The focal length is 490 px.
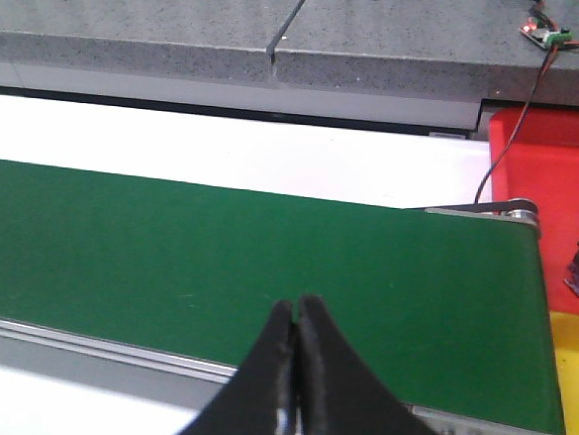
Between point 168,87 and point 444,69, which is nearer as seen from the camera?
point 444,69

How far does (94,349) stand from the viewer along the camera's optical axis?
312 millimetres

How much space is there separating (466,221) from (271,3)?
0.39 m

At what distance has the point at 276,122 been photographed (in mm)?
589

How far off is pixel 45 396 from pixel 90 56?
15.45 inches

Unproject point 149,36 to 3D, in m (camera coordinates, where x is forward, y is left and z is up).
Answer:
(0.550, 0.158, 0.205)

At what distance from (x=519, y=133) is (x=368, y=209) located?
0.807 feet

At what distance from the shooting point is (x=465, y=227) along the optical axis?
13.66 inches

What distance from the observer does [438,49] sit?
0.49 m

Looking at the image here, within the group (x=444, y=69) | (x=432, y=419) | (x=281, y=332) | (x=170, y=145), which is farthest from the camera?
(x=170, y=145)

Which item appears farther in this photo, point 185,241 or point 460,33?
point 460,33

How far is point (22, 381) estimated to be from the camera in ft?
1.20

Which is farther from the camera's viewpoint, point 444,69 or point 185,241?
point 444,69

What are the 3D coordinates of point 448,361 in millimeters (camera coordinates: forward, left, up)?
(278, -90, -81)

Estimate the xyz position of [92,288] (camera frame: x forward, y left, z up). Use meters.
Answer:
(0.333, 0.133, -0.048)

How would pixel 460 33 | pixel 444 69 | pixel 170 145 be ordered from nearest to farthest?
1. pixel 444 69
2. pixel 460 33
3. pixel 170 145

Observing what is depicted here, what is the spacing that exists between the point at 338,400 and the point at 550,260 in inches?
15.60

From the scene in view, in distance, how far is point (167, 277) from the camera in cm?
33.5

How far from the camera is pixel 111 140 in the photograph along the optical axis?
57.8cm

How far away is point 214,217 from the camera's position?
1.221ft

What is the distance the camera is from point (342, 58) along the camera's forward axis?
49.5 centimetres

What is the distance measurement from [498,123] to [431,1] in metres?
0.18

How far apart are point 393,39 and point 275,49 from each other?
124mm
